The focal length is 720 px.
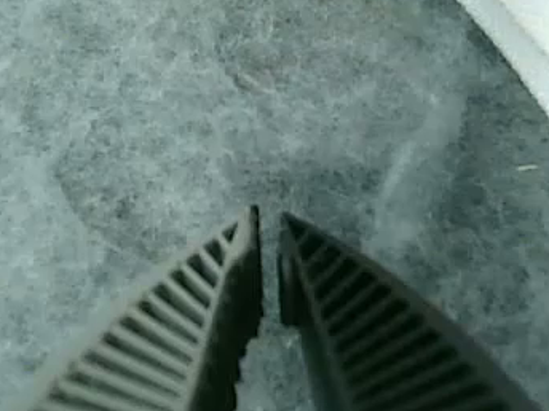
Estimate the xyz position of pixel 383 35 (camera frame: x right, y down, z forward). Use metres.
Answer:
(0.023, -0.036, 0.149)

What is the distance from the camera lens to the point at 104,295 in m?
0.150

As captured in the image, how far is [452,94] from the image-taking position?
14.5 centimetres

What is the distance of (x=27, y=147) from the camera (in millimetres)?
156

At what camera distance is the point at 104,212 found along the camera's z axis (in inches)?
5.98

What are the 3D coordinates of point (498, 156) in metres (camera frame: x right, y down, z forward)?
(0.045, -0.010, 0.142)

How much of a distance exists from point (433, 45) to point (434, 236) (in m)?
0.040

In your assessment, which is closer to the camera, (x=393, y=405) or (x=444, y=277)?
(x=393, y=405)

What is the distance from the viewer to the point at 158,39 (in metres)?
0.155

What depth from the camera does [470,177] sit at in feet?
0.467

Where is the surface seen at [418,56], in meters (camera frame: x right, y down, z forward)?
(0.030, -0.031, 0.147)

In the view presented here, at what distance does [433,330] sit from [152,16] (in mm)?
95

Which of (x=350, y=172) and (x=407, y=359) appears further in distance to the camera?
(x=350, y=172)

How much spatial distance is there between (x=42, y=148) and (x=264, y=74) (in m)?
0.049

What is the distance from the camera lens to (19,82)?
15.8 centimetres

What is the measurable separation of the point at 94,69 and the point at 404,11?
0.067 metres

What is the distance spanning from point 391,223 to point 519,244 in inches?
1.00

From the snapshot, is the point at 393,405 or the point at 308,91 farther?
the point at 308,91

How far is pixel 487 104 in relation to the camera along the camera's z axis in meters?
0.144

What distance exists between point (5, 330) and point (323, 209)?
0.067m

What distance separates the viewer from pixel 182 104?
15.3cm
